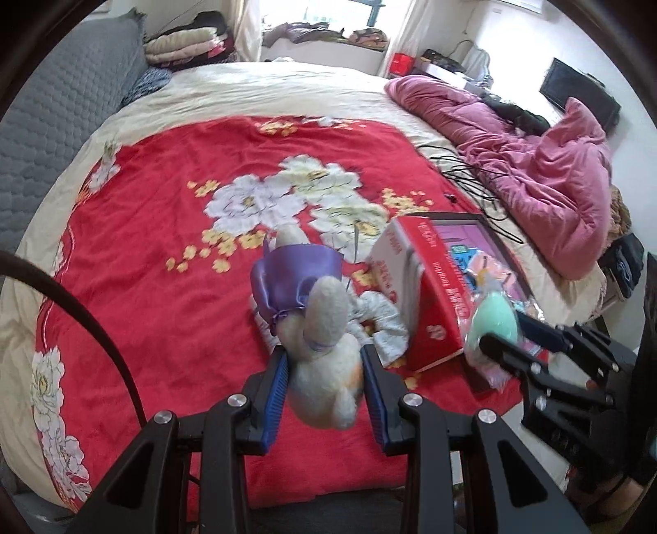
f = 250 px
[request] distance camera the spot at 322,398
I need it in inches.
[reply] Maybe 3.8 inches.
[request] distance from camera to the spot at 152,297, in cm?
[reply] 26.6 centimeters.
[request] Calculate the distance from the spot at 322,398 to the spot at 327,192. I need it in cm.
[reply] They're about 39.8 centimeters apart.
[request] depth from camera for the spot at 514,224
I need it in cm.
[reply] Roughly 55.3 centimeters from the viewpoint.
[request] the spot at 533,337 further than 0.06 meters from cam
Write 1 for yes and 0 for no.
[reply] 1
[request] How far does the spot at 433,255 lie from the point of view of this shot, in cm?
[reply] About 27.9 centimeters.
